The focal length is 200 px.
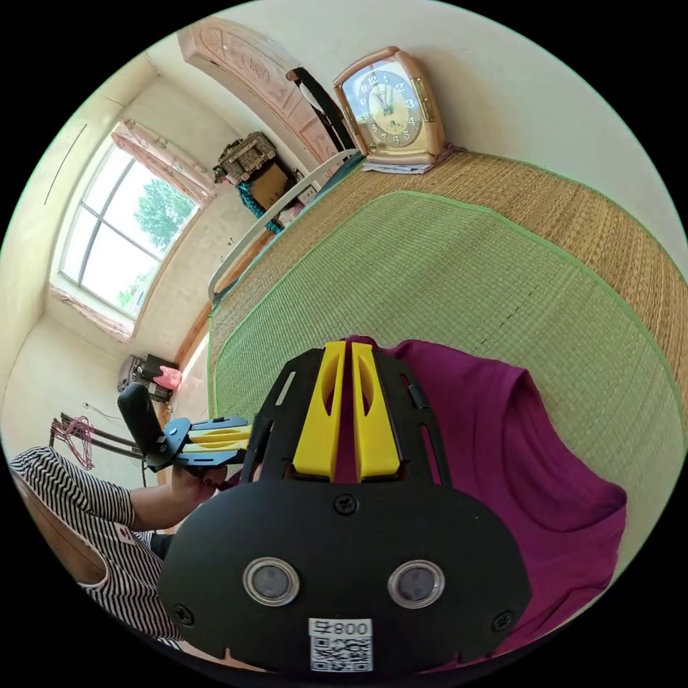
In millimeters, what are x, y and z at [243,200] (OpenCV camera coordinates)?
(-1120, -1621, 1659)

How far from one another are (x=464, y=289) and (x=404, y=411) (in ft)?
0.728

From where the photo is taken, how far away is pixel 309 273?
43.4cm

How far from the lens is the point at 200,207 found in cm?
165.3

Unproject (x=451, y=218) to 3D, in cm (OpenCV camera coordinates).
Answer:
(18.3, -22.4, 27.4)

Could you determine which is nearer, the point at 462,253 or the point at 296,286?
the point at 462,253

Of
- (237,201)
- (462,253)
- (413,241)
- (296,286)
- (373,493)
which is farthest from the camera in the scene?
(237,201)

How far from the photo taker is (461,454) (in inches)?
6.41

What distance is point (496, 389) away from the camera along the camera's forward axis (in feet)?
0.502

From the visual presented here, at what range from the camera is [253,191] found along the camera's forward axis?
4.680 ft

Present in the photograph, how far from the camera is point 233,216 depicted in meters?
1.974

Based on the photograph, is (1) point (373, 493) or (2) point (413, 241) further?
(2) point (413, 241)

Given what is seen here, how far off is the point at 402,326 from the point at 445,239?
0.544 feet

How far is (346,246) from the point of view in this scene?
0.401m

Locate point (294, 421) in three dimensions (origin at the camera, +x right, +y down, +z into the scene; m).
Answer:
(-0.020, 0.028, 0.072)

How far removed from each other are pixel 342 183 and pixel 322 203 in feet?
0.376

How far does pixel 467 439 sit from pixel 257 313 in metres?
0.521

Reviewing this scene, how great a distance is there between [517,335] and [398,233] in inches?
10.70

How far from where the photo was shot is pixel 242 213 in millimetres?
2001

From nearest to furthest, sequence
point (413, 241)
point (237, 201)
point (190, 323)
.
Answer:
point (413, 241)
point (237, 201)
point (190, 323)

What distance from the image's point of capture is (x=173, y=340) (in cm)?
265.1

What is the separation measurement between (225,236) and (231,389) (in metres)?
2.630

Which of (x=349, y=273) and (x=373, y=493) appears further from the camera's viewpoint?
(x=349, y=273)
